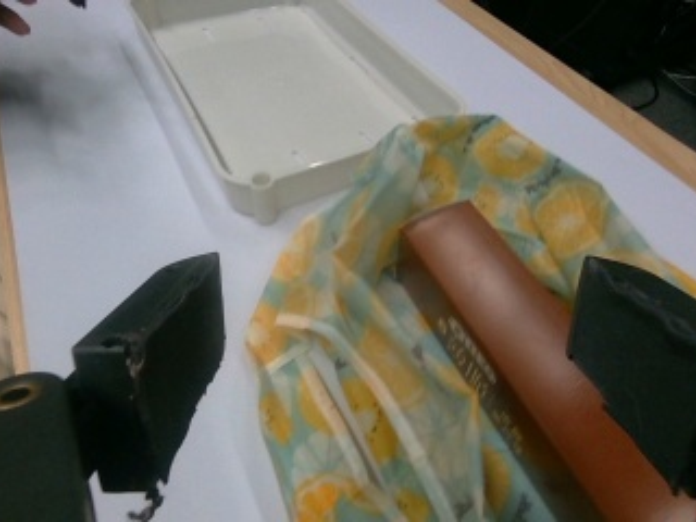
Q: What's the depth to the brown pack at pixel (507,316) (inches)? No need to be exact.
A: 9 in, roughly.
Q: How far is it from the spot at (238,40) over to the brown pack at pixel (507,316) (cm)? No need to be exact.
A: About 42 cm, straight-line.
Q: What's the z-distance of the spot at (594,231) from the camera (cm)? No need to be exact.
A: The depth is 27 cm.
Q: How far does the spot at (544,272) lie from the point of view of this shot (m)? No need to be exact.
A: 0.29 m.
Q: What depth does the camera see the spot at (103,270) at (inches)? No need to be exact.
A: Roughly 12 in from the viewpoint.
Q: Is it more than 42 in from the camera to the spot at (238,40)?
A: Nope
